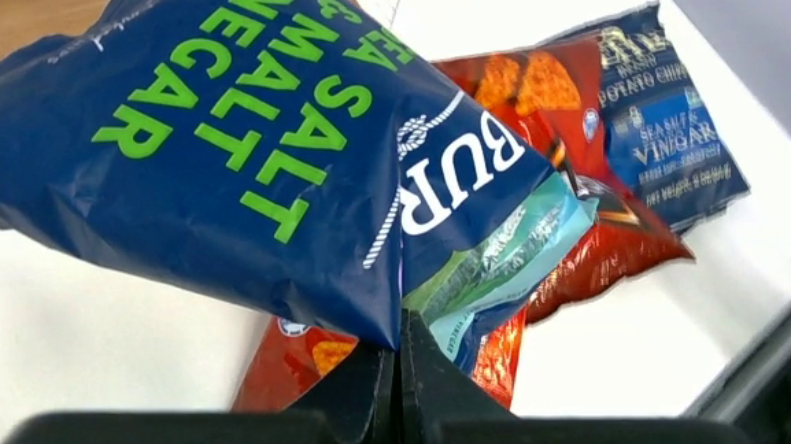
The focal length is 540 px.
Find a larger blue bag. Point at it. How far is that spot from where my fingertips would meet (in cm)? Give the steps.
Where the fingertips would meet: at (402, 323), depth ~ 14.9 cm
Larger blue bag: at (237, 143), depth ~ 11.4 cm
Ahead = object depth - fingertip depth = 11.4 - 14.9 = -3.5 cm
Right of the fingertips ~ -3.5 cm
Down from the fingertips ~ -4.3 cm
Distance = sqrt(ahead**2 + right**2 + down**2) = sqrt((-3.5)**2 + (-3.5)**2 + (-4.3)**2) = 6.6 cm
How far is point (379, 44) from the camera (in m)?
0.142
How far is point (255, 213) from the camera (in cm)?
10.8
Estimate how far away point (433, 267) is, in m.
0.126
